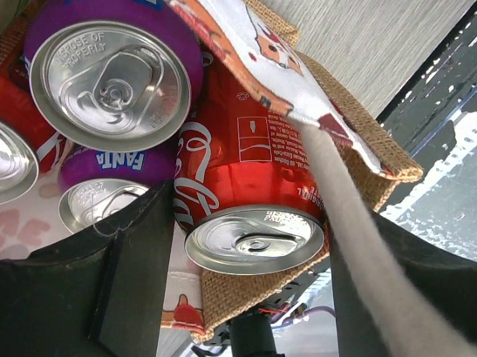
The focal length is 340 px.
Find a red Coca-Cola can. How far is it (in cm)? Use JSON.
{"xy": [248, 206], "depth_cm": 11.7}
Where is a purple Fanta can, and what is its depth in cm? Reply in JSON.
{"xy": [115, 61], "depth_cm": 11.5}
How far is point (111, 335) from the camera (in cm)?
7.8
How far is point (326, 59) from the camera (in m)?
0.261
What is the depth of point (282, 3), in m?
0.226
